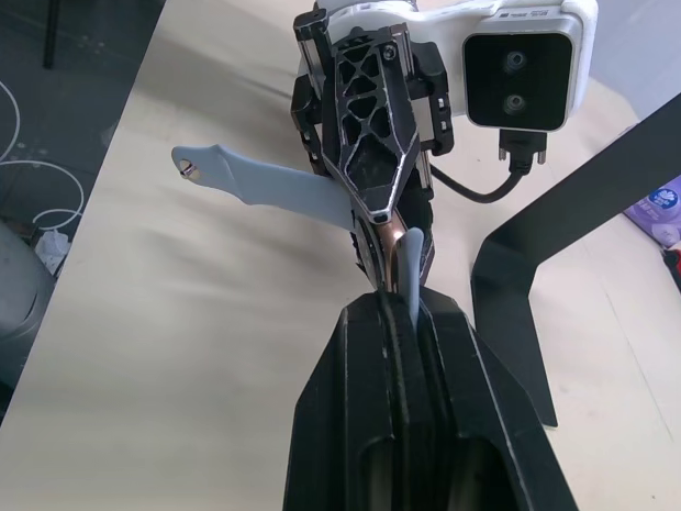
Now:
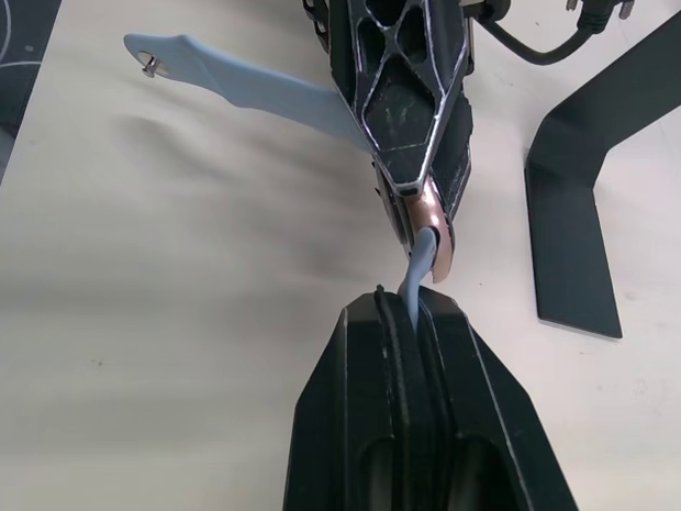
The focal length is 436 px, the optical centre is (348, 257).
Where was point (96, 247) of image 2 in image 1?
[123, 340]
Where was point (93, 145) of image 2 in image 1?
[126, 257]
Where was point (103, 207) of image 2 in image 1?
[131, 307]
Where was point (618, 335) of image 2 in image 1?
[554, 424]
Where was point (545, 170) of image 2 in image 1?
[487, 281]
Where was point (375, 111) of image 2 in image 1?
moved
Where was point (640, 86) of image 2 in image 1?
[554, 218]
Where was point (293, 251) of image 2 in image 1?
[281, 346]
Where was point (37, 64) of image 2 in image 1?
[89, 194]
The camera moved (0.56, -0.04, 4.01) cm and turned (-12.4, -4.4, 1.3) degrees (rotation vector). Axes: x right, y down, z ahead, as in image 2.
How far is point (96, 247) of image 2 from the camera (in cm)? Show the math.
Match in image 1: (123, 340)
Lens distortion: small
Without the rotation = (123, 340) rotated by (12.4, 4.4, -1.3) degrees = (168, 248)
Parallax in x = 168 - 96 = 72 px
Pixels from centre = 168 - 348 = -180 px
Depth = (focal length * move right - pixels from centre * move ahead) / parallax = (436 * 0.56 - (-180) * 4.01) / 72 = (244.16 - (-721.8)) / 72 = 965.96 / 72 = 13.4 cm
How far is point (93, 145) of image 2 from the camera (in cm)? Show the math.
Match in image 1: (126, 257)
Lens distortion: small
Without the rotation = (126, 257) rotated by (12.4, 4.4, -1.3) degrees = (161, 167)
Parallax in x = 161 - 93 = 68 px
Pixels from centre = 161 - 348 = -187 px
Depth = (focal length * move right - pixels from centre * move ahead) / parallax = (436 * 0.56 - (-187) * 4.01) / 68 = (244.16 - (-749.87)) / 68 = 994.03 / 68 = 14.6 cm
